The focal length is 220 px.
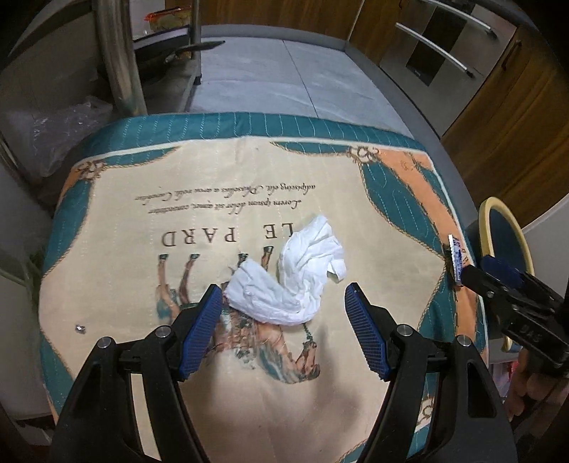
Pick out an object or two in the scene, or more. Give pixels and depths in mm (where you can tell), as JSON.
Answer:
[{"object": "metal rack", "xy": [121, 60]}, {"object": "box", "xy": [456, 260], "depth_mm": 183}, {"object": "printed cushion", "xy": [142, 220], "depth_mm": 159}, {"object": "tiny scrap", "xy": [80, 327]}, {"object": "crumpled white tissue", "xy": [302, 274], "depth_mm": 149}]

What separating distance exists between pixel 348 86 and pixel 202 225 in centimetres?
99.5

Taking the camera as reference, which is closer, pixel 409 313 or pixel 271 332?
pixel 271 332

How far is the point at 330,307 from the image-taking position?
0.525ft

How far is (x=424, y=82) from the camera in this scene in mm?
573

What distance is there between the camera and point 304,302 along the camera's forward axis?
0.14 meters

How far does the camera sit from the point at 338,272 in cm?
16.9

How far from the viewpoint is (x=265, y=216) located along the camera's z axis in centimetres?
18.3

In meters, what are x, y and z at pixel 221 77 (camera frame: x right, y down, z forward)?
(-0.235, -0.607, 0.666)

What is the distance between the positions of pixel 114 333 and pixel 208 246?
106 millimetres

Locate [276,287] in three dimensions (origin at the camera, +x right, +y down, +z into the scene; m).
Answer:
(-0.003, 0.034, 0.135)

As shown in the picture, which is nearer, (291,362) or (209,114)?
(291,362)

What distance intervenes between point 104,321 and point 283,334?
14.2 centimetres

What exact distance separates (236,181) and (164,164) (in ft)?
0.25

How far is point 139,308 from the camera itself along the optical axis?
13.1cm

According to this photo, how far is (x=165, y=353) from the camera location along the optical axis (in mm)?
62

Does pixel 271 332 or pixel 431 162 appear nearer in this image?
pixel 271 332

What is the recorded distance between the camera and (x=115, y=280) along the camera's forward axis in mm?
134
